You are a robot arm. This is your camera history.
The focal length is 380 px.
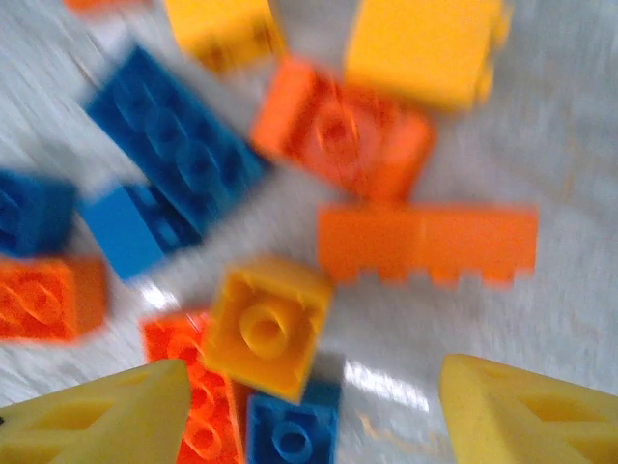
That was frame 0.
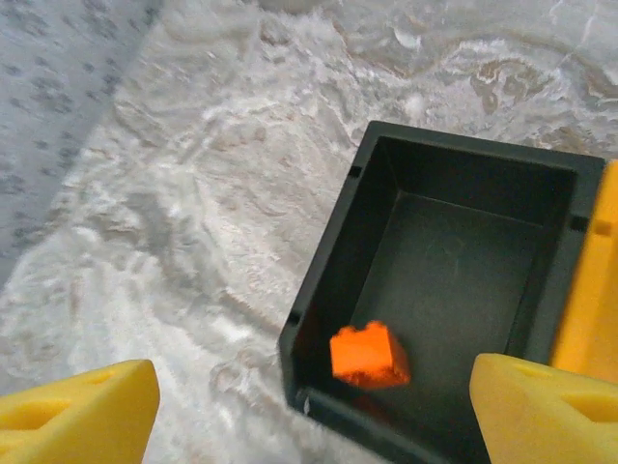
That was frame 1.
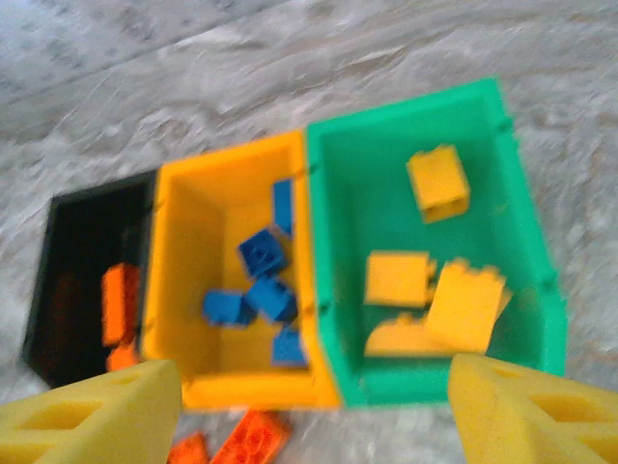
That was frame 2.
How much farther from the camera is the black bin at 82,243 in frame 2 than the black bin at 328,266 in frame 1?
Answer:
13.1 centimeters
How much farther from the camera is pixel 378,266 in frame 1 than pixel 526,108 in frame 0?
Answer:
14.0 centimeters
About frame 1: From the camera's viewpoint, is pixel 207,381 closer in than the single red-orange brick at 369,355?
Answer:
no
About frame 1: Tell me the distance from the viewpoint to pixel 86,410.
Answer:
6.7 centimeters
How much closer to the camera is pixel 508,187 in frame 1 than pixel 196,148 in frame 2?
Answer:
18.0 centimeters
